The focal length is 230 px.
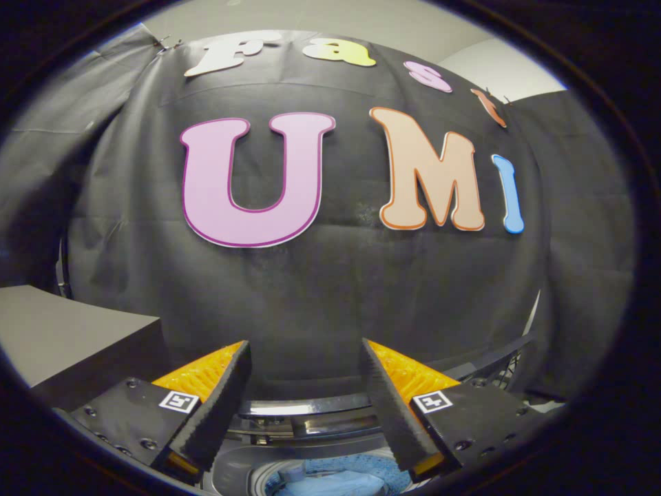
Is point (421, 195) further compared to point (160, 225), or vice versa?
point (421, 195)

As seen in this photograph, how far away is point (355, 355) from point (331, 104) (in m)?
0.572

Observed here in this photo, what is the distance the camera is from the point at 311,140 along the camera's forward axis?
35.0 cm

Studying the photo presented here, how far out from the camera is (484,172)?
1.569 feet

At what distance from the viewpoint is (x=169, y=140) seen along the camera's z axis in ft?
1.033

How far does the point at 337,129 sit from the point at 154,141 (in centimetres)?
37.7

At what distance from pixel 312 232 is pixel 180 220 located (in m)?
0.231

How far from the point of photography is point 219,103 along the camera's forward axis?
0.330m

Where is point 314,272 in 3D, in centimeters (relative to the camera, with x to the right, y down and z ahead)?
(-2.6, 4.5, 36.1)

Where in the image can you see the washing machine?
[306,427]

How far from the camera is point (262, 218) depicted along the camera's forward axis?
13.45 inches

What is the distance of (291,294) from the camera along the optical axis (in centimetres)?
35.4

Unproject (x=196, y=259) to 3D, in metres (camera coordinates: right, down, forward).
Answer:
(-0.219, 0.020, 0.325)

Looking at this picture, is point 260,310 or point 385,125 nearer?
point 260,310

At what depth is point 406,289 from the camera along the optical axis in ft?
1.310

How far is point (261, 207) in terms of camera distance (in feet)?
1.127

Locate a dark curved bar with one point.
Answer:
(485, 358)

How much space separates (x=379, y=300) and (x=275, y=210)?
9.84 inches

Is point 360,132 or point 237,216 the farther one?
point 360,132

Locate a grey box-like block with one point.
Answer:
(65, 335)
